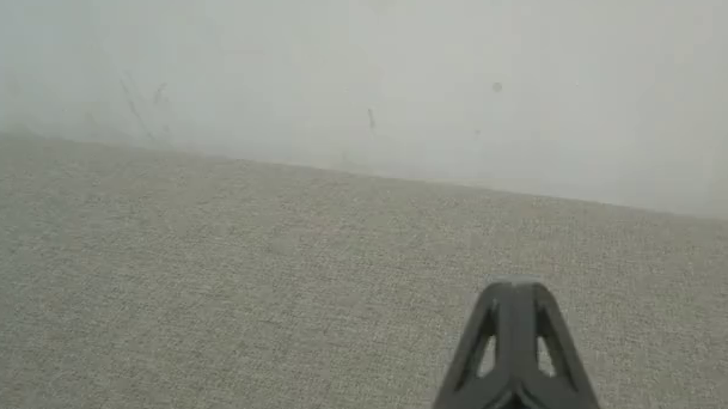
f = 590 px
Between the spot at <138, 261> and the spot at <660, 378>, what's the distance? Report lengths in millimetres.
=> I get 307 millimetres.
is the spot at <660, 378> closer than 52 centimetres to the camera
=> yes
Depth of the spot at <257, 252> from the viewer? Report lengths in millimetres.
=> The camera is 392 millimetres from the spot at <257, 252>.
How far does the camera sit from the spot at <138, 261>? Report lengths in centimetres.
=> 39.1 centimetres, roughly.
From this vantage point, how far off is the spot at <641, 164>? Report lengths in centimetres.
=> Around 53.2 centimetres.
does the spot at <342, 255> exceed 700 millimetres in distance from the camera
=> no
